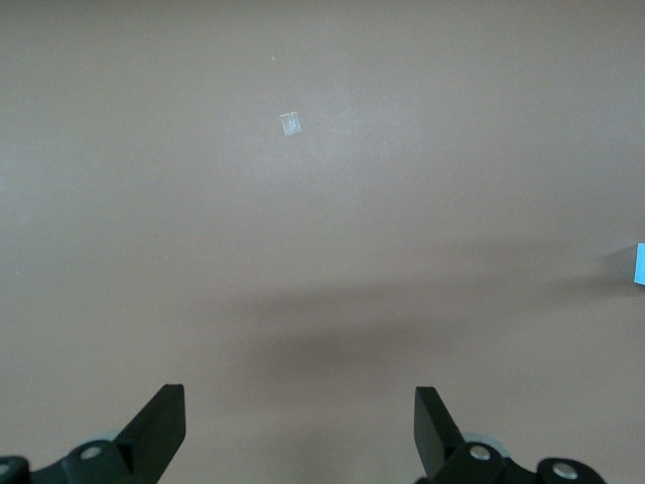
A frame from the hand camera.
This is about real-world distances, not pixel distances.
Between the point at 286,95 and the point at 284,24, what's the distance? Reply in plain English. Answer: 95 mm
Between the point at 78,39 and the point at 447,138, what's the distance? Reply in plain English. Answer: 544 mm
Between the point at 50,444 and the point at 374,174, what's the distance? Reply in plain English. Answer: 676 mm
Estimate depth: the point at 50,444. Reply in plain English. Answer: About 634 mm.
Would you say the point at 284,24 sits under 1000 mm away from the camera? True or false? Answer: True.
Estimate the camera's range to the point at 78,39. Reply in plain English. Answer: 549 mm from the camera.
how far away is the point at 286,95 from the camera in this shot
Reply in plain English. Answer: Around 554 mm.
